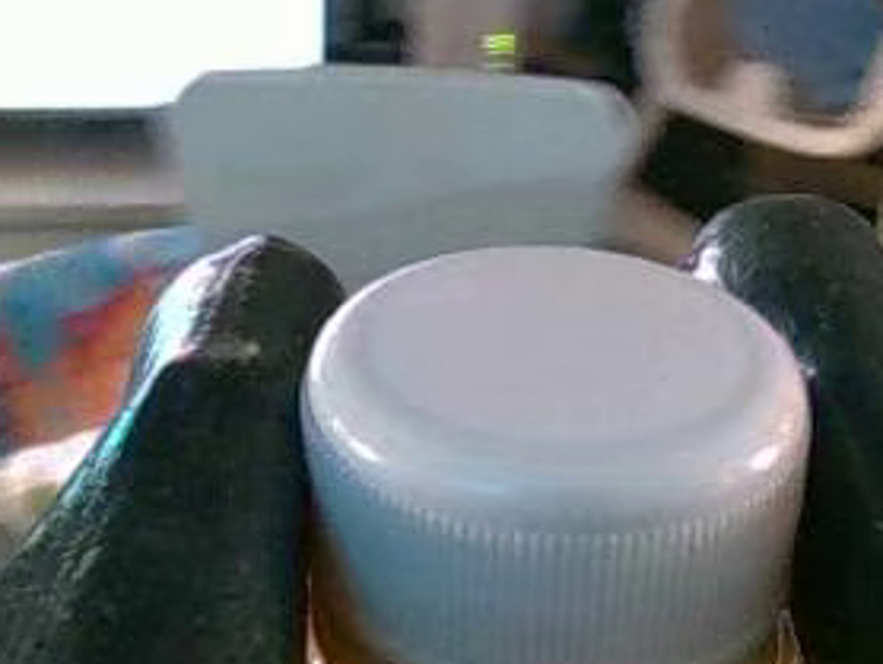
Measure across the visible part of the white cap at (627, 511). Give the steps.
Physical size: about 2.5 cm
Edge pixels: (319, 511), (798, 511)
Size in pixels = 798 - 319 = 479 px
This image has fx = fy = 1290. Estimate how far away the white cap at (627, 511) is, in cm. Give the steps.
Depth = focal length * physical size / size in pixels = 1290 * 2.5 / 479 = 6.7 cm
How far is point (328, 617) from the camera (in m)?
0.072
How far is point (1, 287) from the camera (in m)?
1.257
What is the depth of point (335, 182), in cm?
99.4
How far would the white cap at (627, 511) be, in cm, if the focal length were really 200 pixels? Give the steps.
Depth = focal length * physical size / size in pixels = 200 * 2.5 / 479 = 1.0 cm
